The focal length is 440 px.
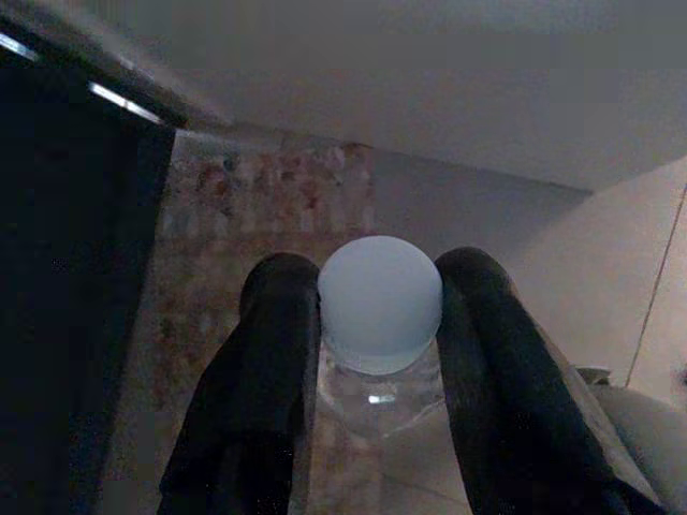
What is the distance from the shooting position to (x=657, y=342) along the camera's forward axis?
23.15 inches

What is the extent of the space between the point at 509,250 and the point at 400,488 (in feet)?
1.258

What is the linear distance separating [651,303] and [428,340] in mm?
644

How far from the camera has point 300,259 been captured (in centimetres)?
9.2

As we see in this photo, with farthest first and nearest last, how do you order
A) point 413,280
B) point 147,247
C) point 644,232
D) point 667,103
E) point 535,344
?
point 147,247
point 644,232
point 667,103
point 413,280
point 535,344

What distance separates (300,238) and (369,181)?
137 mm

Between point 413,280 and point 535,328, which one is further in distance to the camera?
point 413,280

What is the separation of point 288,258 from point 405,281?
0.025 metres

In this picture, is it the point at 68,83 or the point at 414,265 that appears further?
the point at 68,83

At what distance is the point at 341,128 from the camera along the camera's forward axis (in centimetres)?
58.7

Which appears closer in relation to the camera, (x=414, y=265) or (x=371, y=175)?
(x=414, y=265)

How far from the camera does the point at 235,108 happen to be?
0.621 m

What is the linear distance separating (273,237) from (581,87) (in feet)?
1.574

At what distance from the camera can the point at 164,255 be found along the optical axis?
711mm

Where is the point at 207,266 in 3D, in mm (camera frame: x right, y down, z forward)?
(-220, 20, 698)

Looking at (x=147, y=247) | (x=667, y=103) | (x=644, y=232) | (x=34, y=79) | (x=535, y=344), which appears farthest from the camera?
(x=147, y=247)

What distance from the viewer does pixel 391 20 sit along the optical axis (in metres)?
0.270

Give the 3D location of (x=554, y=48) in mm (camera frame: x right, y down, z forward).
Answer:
(124, -121, 256)

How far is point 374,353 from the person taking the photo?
0.284 feet

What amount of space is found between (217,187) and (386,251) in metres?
0.649

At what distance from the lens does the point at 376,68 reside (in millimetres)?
349

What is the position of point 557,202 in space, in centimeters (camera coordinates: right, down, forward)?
(29.9, -7.3, 61.0)

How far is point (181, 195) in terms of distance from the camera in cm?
70.6
